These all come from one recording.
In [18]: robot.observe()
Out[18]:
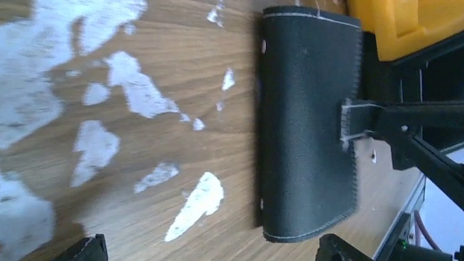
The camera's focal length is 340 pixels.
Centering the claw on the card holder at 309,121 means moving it 4.6 centimetres to the right and 1.0 centimetres up.
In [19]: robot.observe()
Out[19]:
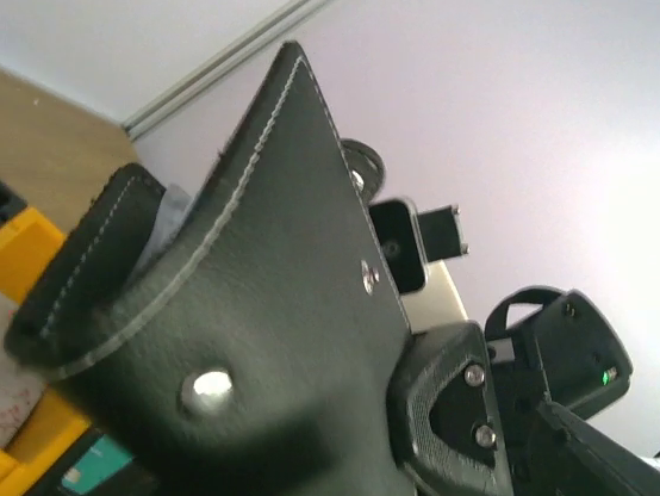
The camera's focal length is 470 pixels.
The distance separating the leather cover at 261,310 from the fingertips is 4.2 centimetres.
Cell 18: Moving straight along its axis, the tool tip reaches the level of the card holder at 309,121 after 7.2 centimetres.
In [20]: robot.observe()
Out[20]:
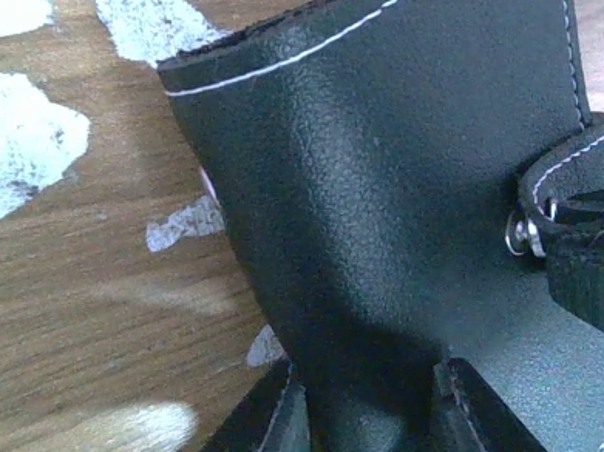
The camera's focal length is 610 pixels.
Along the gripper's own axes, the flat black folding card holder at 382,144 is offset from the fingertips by 0.1 centimetres to the right, 4.2 centimetres up and 0.3 centimetres forward.
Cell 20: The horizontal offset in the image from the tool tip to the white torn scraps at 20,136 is 4.1 centimetres to the left.
